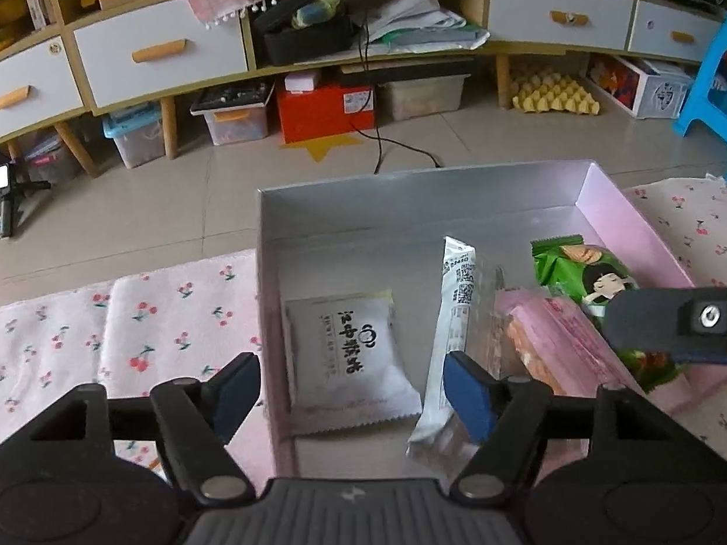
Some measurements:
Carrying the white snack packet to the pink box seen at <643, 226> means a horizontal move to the right in the frame.
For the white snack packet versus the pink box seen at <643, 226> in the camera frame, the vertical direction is down.
